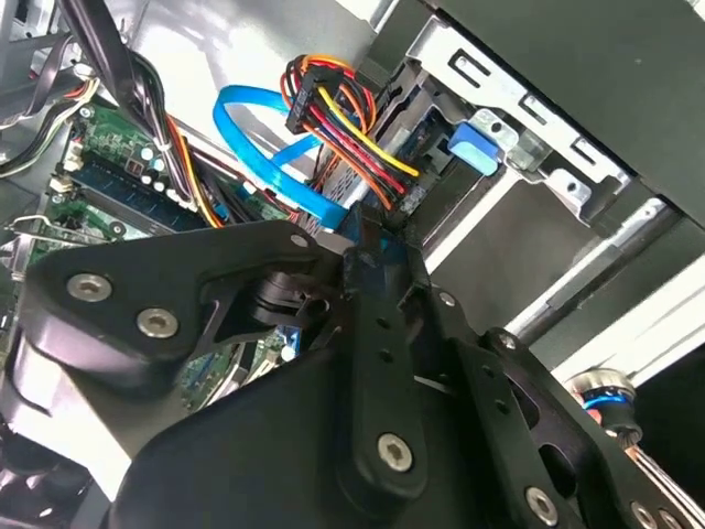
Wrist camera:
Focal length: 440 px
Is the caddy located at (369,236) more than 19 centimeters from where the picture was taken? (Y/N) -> N.
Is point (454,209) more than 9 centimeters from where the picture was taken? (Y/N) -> Y.
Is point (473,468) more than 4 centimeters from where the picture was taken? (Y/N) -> Y.
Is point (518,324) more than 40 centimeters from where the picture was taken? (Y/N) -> N.
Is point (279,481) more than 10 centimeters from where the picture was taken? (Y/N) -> N.
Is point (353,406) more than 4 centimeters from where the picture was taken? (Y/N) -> Y.
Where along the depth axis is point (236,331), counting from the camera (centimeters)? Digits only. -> 10.3
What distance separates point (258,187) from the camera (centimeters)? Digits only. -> 25.9
